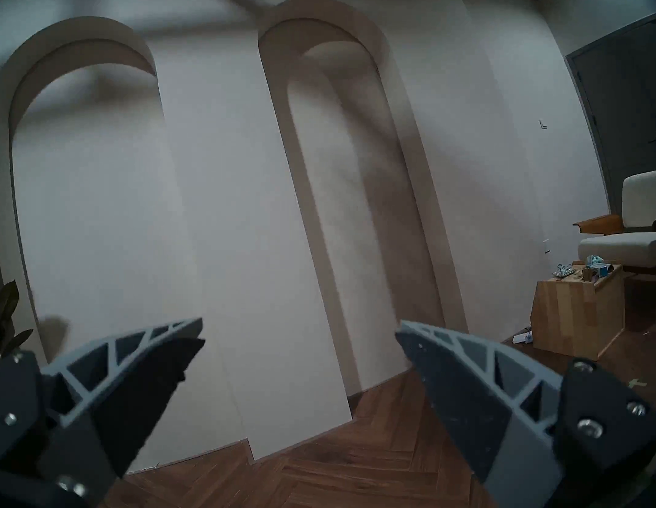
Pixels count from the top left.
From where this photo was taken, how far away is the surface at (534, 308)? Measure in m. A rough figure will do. The camera is 1.53 m from the surface at (534, 308).
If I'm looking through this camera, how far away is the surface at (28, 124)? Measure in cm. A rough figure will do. Roughly 105 cm.
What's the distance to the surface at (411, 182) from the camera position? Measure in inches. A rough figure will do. Looks like 70 in.
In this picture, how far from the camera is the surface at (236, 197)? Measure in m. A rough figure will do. The surface at (236, 197) sits about 1.25 m away.
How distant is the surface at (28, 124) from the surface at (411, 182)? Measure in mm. Roughly 2076 mm.
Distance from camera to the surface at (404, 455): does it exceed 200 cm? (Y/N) N.
